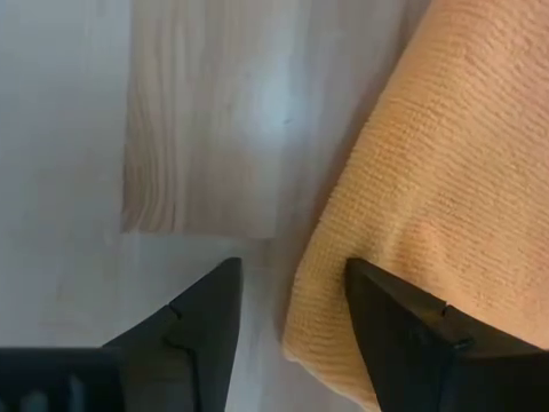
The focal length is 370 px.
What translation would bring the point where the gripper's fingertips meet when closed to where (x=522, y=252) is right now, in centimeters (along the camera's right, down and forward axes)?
(6.9, -0.5, 0.5)

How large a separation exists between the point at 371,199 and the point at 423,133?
0.022 m

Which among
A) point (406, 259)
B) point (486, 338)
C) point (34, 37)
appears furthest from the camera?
point (406, 259)

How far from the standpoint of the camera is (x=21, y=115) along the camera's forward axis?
8.7cm

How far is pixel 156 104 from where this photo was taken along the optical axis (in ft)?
0.310

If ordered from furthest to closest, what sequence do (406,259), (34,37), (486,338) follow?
(406,259) > (34,37) > (486,338)

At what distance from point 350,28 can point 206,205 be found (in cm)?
6.4

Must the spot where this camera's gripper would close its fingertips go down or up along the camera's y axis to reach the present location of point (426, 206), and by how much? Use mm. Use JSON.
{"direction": "up", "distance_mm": 19}

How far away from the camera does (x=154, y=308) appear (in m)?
0.102

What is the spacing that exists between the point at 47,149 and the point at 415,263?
10.2cm

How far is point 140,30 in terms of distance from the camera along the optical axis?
91 mm

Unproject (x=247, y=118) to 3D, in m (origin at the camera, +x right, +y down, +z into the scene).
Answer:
(-0.007, -0.024, 0.101)

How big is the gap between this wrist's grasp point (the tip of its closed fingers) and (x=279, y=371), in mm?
33

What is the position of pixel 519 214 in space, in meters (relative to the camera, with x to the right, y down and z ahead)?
(0.072, 0.003, 0.112)

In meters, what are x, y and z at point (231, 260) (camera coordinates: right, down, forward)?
(-0.012, 0.015, 0.101)

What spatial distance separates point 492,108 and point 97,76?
0.104 metres

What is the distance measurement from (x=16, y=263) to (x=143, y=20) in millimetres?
69

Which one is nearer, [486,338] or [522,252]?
[486,338]

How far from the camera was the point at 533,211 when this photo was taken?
112 mm

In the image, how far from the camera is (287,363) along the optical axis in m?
0.115

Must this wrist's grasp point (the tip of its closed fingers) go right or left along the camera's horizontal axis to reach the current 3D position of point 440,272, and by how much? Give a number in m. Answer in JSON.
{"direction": "right", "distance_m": 0.041}

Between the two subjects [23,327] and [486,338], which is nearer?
[486,338]

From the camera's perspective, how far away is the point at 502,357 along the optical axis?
0.157 ft

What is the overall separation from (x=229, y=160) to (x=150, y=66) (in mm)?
31

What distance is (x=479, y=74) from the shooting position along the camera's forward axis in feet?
0.328

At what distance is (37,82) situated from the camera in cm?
8.7
